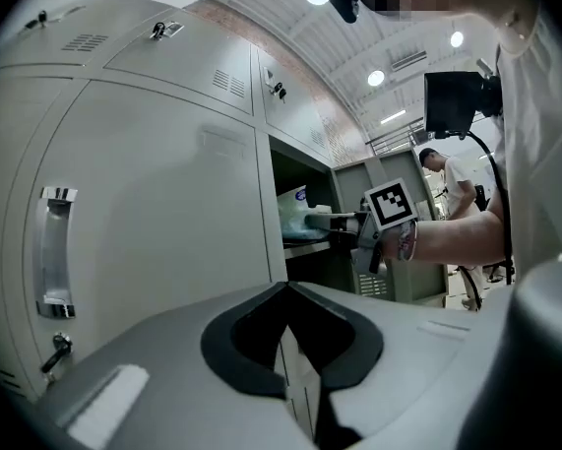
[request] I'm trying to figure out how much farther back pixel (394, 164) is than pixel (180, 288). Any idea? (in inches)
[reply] around 8.9 inches
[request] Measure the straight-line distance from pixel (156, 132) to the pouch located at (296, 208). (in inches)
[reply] around 10.1 inches
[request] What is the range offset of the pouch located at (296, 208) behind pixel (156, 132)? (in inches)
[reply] around 7.2 inches
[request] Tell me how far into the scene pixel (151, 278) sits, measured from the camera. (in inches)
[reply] around 3.9 inches
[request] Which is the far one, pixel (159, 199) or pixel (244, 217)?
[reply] pixel (244, 217)
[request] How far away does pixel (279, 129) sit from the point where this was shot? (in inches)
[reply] around 10.8 inches
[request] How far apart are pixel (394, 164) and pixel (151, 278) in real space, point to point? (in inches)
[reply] around 21.2 inches
